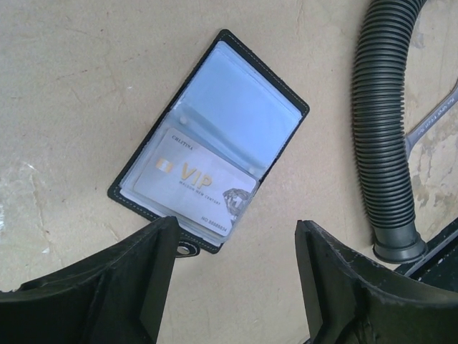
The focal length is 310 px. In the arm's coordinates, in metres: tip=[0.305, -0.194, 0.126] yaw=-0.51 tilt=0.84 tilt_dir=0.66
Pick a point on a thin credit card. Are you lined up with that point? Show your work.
Thin credit card: pixel (189, 180)
Spot straight below the gripper: (188, 193)
Offset right in the picture ≈ 0.001 m
Offset up in the picture ≈ 0.011 m
Picture right, in the arm's axes = (cos(yaw), sin(yaw)) = (cos(-0.51), sin(-0.51)) = (0.873, -0.488)
Picture up, in the arm's axes = (-sin(yaw), cos(yaw)) = (0.488, 0.873)
Move = offset right × picture right + offset up × picture up = 0.001 × (0.873, -0.488) + 0.011 × (0.488, 0.873) = (0.006, 0.009) m
New position = tip + move = (0.305, -0.194) + (0.006, 0.009) = (0.311, -0.185) m
Distance to move = √(0.006² + 0.009²) = 0.011 m
Lined up (within 0.02 m)? 0.011 < 0.02, so yes
